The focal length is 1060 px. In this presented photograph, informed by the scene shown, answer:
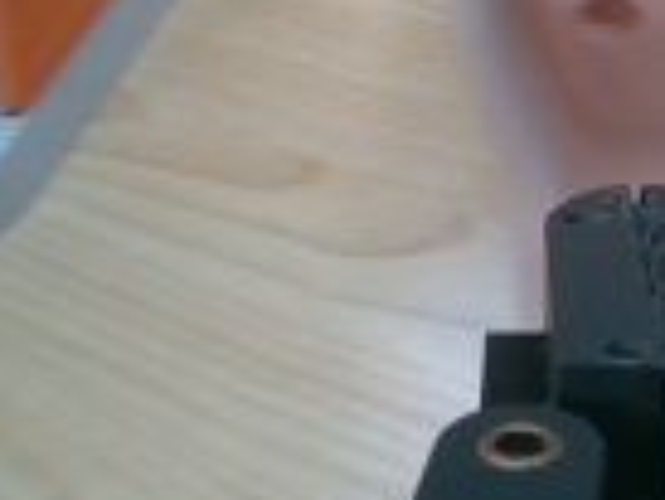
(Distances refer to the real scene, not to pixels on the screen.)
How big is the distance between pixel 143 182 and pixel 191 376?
0.149 feet

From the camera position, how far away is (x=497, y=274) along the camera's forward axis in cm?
17.1

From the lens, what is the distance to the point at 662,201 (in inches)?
4.26

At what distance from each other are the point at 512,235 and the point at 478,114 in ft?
0.09

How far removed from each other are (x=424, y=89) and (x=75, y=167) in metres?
0.07

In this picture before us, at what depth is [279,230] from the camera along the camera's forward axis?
19.4 cm

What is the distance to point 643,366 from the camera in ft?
0.25

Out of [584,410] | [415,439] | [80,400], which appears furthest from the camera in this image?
[80,400]

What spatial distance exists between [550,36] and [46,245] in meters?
0.10

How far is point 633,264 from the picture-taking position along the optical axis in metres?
0.09

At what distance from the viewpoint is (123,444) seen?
0.18 metres

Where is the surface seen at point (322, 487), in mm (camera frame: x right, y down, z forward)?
(-1, 36, 165)

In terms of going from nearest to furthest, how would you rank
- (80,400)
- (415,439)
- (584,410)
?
1. (584,410)
2. (415,439)
3. (80,400)

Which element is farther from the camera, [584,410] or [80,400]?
[80,400]

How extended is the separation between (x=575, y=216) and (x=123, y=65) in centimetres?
14.5

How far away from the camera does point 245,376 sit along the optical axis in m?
0.18

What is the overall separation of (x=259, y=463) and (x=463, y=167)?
6.0cm

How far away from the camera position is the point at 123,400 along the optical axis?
18.9 centimetres

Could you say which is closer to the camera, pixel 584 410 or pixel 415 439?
pixel 584 410

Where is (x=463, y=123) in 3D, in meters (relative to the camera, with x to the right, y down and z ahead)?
(0.024, -0.023, 0.190)

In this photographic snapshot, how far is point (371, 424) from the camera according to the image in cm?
16.8

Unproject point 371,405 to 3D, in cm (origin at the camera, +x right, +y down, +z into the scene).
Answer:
(0.7, 2.4, 16.9)
